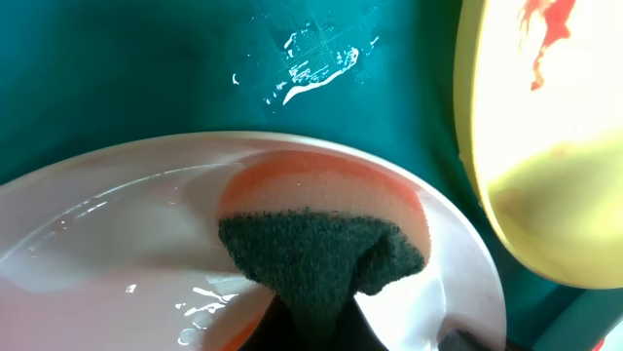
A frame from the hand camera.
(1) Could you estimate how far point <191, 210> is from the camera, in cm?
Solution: Roughly 9 cm.
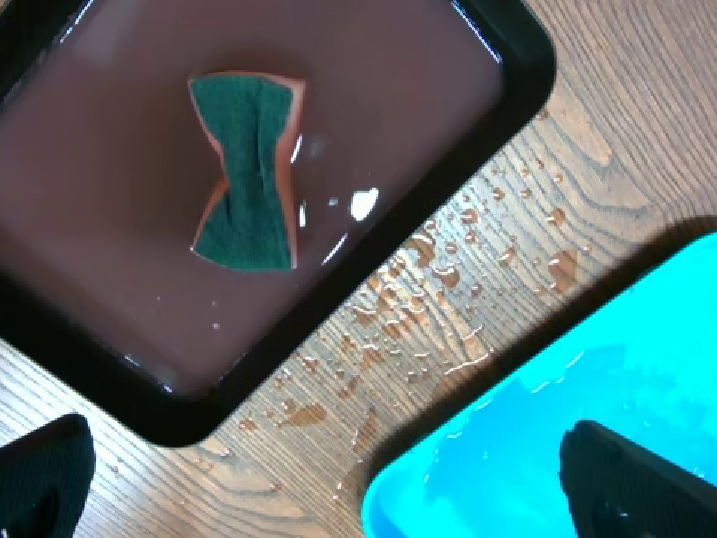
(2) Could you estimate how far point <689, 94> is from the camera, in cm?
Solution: Roughly 27 cm.
